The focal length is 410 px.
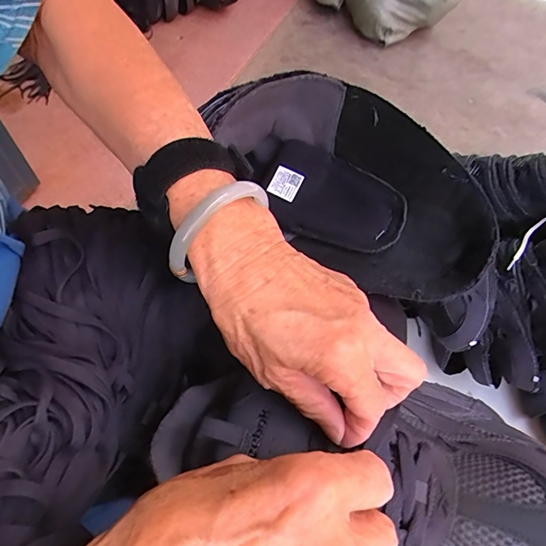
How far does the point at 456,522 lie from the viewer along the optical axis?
20.7 cm

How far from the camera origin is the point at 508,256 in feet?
2.007

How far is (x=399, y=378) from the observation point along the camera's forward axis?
211 mm

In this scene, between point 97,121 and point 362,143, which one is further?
point 362,143

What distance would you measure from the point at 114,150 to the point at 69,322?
0.114 metres

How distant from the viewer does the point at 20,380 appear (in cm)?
23.4

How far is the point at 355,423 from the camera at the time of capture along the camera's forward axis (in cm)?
21.5

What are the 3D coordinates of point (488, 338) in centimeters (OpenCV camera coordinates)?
(32.1, 9.7, 61.6)

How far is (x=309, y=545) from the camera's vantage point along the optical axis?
0.136m

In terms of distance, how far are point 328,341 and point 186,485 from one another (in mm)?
82

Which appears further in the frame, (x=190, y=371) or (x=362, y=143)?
(x=362, y=143)

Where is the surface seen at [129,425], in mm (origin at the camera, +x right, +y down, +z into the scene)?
(-99, 105, 283)

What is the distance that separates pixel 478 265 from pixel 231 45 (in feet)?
3.809

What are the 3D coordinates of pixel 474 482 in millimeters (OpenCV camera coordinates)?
(106, 110, 217)

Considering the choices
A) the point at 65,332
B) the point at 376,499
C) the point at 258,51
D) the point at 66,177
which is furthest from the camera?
the point at 258,51

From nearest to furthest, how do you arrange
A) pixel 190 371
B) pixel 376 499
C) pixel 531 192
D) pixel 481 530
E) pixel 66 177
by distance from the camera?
pixel 376 499
pixel 481 530
pixel 190 371
pixel 531 192
pixel 66 177

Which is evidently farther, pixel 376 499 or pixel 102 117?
pixel 102 117

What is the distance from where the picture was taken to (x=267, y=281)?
0.201 m

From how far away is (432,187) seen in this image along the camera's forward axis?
328 millimetres

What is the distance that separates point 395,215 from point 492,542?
0.230m

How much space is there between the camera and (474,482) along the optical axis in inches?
8.54

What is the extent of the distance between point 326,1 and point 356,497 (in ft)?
4.963

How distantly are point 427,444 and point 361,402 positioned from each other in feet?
0.224
